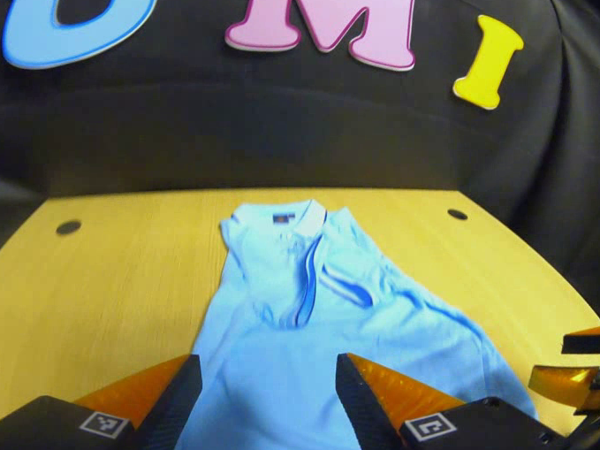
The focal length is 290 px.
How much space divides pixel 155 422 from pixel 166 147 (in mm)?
495

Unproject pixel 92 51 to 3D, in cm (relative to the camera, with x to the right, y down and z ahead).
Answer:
(-30.0, -30.2, 25.9)

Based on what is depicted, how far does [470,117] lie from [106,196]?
85.0 cm

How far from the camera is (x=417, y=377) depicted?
0.232 metres

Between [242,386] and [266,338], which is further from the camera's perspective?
[266,338]

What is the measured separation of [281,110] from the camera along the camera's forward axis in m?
0.454

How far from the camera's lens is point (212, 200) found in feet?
1.735

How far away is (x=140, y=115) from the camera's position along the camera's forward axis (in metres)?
0.388

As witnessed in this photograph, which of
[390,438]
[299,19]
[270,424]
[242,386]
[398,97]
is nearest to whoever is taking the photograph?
[390,438]

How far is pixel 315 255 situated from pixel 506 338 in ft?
0.992

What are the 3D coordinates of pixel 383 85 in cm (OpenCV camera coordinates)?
(15.8, -29.3, 45.6)

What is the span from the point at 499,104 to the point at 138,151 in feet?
2.765

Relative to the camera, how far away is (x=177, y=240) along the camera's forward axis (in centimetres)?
39.8

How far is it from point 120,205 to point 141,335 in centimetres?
34.6

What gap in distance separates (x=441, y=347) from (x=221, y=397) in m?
0.240

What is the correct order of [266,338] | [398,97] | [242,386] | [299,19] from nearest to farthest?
[242,386] → [266,338] → [299,19] → [398,97]

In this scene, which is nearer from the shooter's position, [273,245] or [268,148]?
[273,245]

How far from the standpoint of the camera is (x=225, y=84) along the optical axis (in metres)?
0.390

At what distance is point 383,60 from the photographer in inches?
16.39

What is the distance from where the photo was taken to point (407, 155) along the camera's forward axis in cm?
59.9

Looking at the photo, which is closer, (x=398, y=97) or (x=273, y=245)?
(x=273, y=245)

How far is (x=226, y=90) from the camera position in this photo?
0.400 meters

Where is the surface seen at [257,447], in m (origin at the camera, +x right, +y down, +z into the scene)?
(-0.029, 0.203, 0.160)
